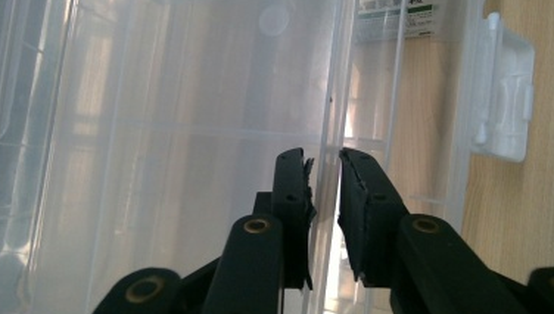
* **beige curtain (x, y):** No beige curtain visible.
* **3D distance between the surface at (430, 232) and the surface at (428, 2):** 18.6 cm.
